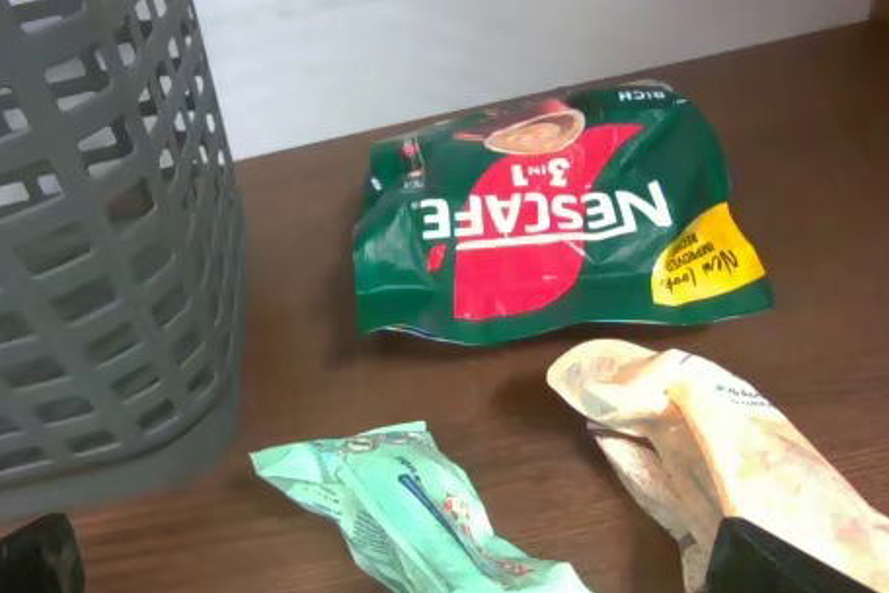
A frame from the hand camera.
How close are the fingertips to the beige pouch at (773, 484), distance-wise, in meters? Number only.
0.181

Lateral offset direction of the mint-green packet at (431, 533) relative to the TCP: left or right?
right

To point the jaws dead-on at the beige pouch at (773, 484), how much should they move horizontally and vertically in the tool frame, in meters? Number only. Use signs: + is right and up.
[0.130, -0.073]

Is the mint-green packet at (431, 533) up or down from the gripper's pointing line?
down

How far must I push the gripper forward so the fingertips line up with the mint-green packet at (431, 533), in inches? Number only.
3.6

